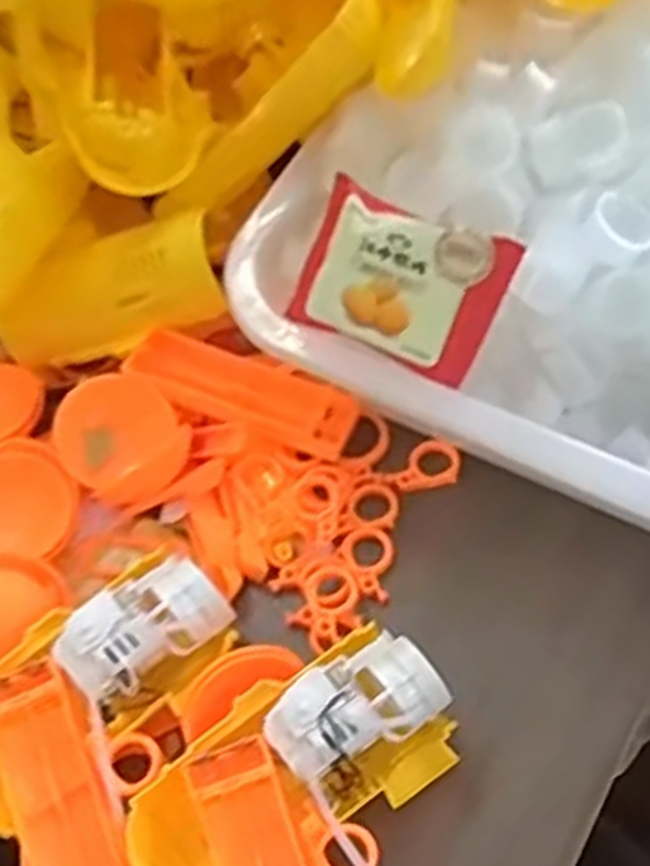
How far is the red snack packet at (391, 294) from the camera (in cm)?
38.5
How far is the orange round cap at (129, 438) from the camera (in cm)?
44.4
